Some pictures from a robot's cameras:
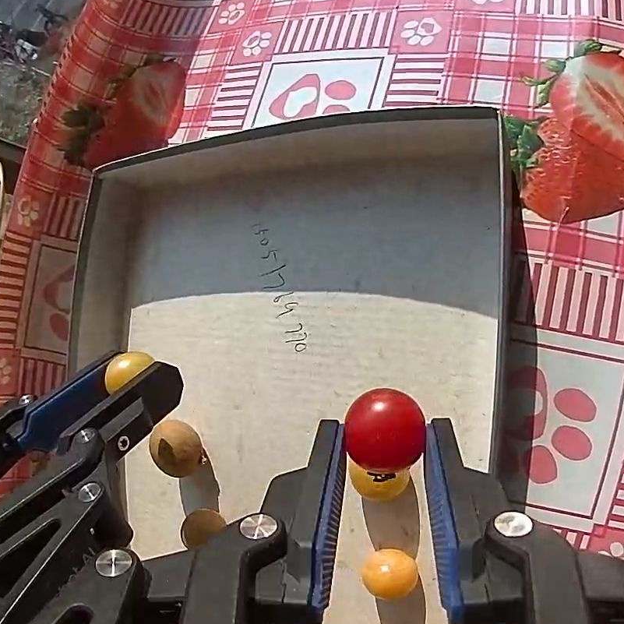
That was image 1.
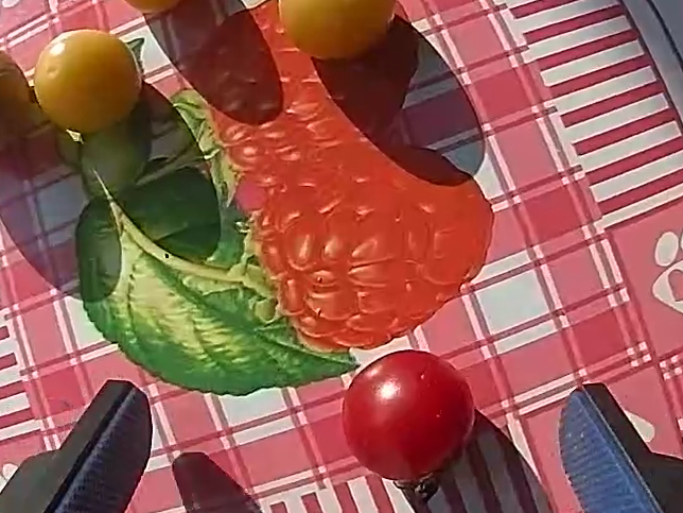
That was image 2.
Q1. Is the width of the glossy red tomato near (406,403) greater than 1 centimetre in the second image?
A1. yes

